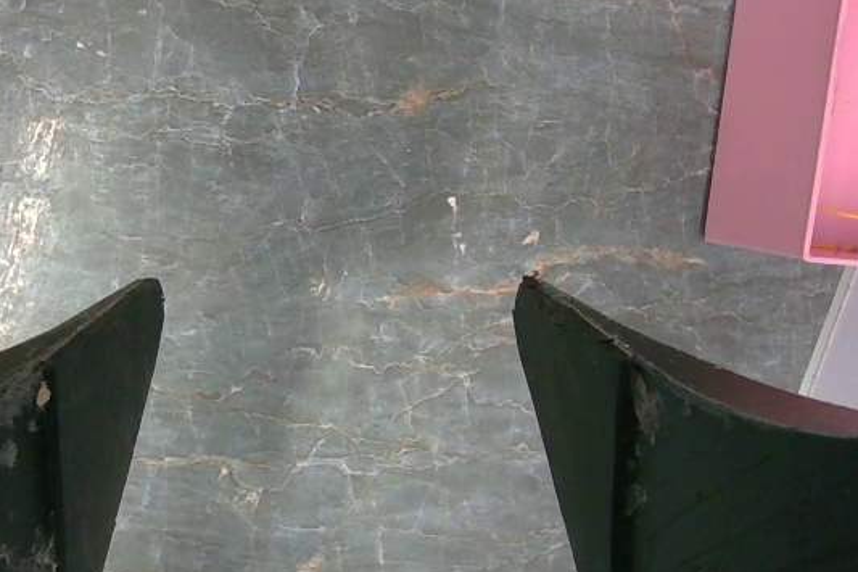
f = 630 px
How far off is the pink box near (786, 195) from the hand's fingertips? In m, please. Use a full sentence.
The distance separating the pink box from the fingertips is 0.248 meters.
